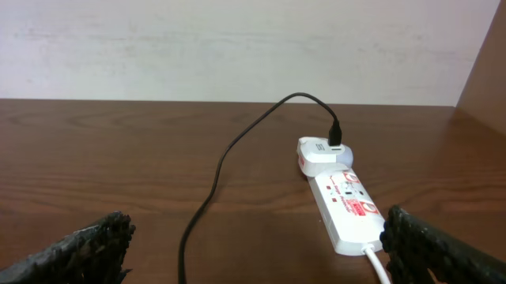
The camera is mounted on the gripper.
Question: Give the distance from the end effector fingertips to the socket near (343, 200). [centimetres] A rough figure will do.
Answer: 24 centimetres

Question: Give the distance from the end effector fingertips to the charger near (322, 156). [centimetres] A rough figure will do.
Answer: 26 centimetres

